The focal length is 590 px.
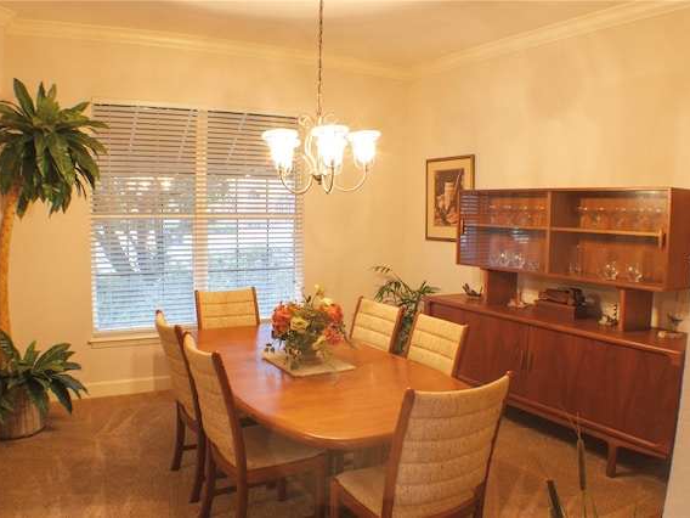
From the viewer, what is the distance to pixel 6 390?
11.9ft

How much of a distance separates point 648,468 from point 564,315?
1016 mm

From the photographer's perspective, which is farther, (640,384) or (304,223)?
(304,223)

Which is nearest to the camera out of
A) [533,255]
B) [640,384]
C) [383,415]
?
[383,415]

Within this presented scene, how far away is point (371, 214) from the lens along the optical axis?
18.4 ft

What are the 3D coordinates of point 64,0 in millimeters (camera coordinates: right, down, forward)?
(-1813, -1671, 3823)

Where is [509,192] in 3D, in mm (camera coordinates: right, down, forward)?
(1185, -477, 4256)

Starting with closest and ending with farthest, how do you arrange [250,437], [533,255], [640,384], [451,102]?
[250,437] → [640,384] → [533,255] → [451,102]

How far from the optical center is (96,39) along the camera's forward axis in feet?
14.4

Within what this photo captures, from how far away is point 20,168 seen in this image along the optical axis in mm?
3523

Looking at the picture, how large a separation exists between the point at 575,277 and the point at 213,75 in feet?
10.4

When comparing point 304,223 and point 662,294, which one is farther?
point 304,223

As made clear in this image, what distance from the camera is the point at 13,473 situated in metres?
3.30

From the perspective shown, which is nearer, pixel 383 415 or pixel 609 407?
pixel 383 415

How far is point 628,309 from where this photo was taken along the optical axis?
3511 millimetres

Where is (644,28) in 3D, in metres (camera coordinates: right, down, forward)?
(1.88, -1.45, 3.72)

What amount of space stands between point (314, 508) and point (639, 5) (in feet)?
11.6

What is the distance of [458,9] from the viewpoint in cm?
391

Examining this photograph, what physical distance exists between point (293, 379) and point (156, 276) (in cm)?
245

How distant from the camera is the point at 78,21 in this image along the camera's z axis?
13.9 feet

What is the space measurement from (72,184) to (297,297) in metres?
2.28

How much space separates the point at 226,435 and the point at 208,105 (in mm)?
3103

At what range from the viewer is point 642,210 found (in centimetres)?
353
